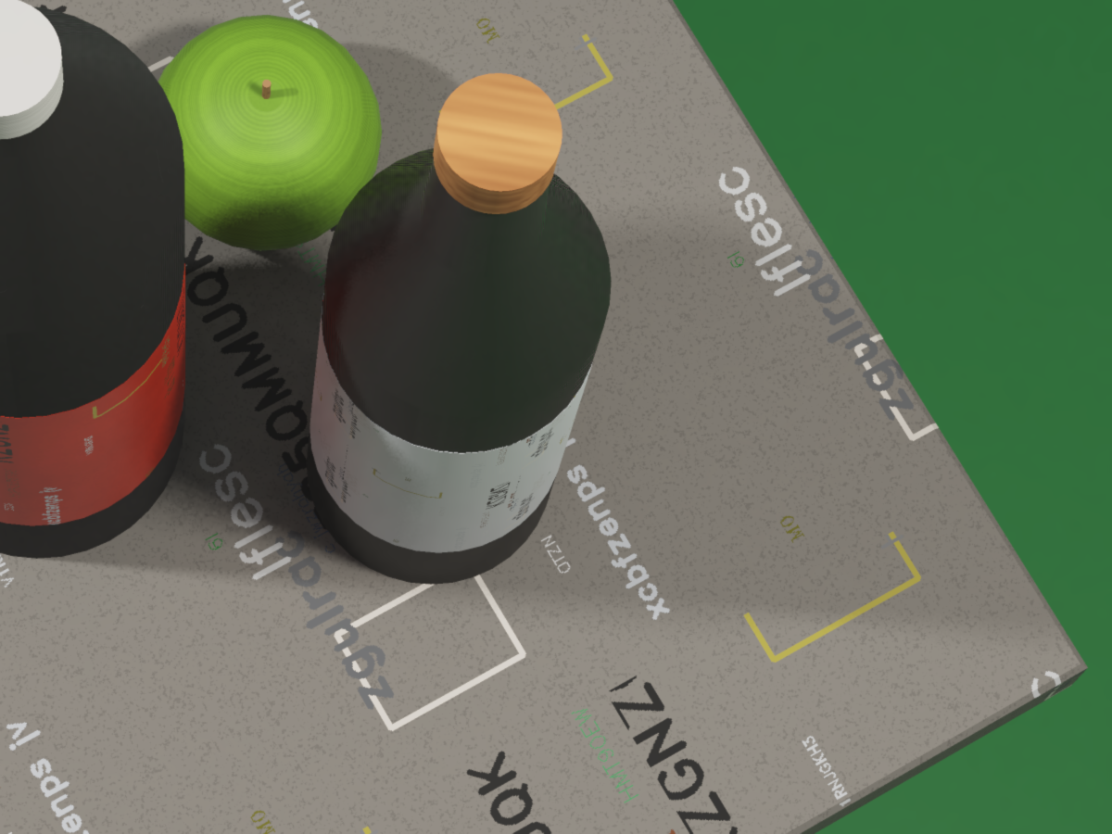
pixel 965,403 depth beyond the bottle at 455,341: 98 centimetres
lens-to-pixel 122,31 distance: 133 centimetres
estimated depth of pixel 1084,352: 208 centimetres
